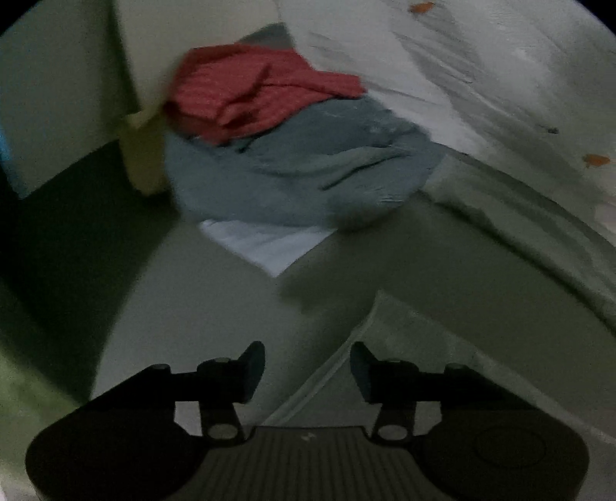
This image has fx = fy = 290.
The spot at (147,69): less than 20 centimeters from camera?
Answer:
No.
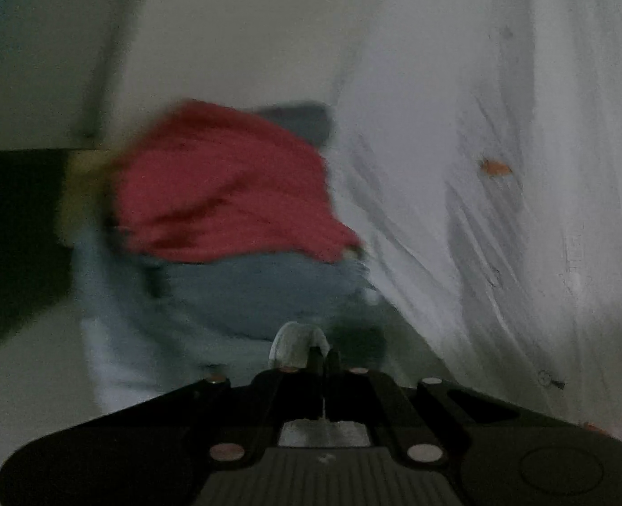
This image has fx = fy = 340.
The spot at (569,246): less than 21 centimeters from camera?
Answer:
No.
